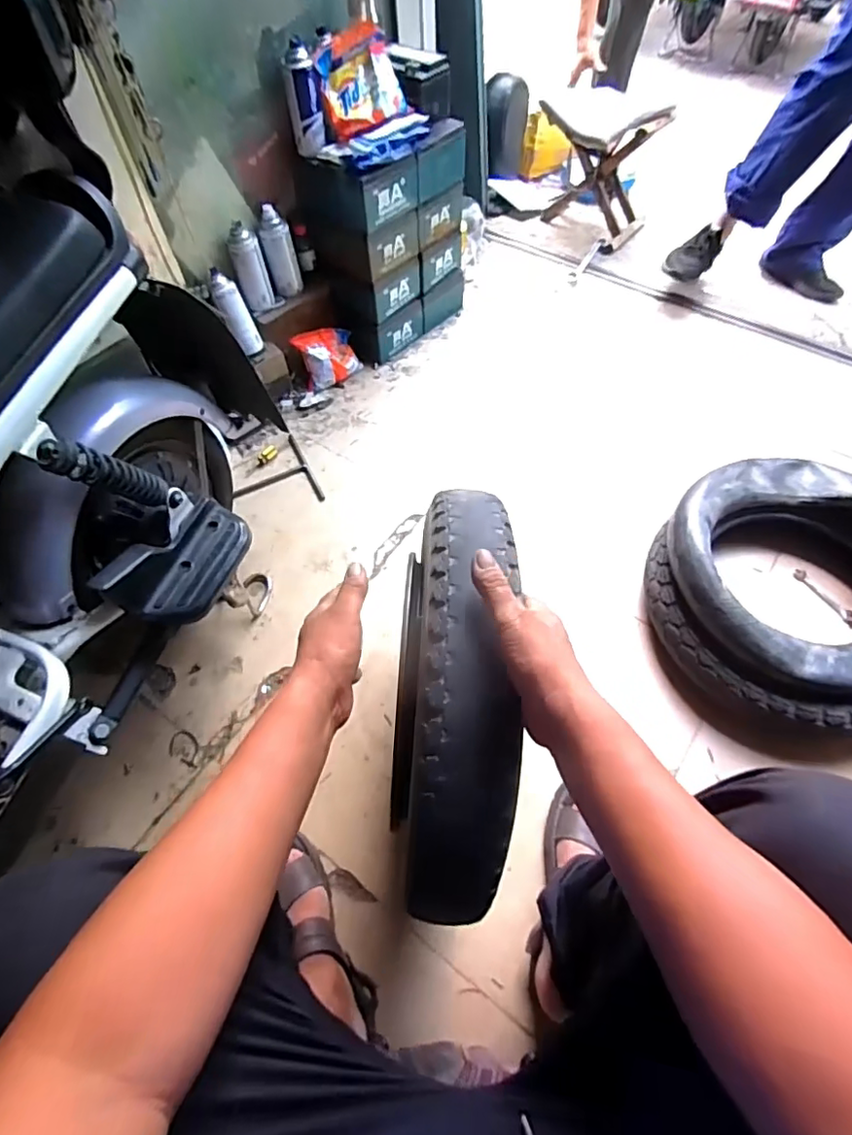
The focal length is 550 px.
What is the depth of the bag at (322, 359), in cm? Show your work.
Edge pixels: (315, 330), (340, 385)
True size ≈ 13.9 cm
Size in pixels = √((340 − 315)² + (385 − 330)²) = 60 px
Distance from the camera = focal length × true size ÷ size in pixels = 550 × 13.9 ÷ 60 = 127.4 cm
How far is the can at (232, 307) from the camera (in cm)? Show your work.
Edge pixels: (211, 269), (255, 355)
True size ≈ 19.6 cm
Size in pixels = √((255 − 211)² + (355 − 269)²) = 97 px
Distance from the camera = focal length × true size ÷ size in pixels = 550 × 19.6 ÷ 97 = 111.1 cm
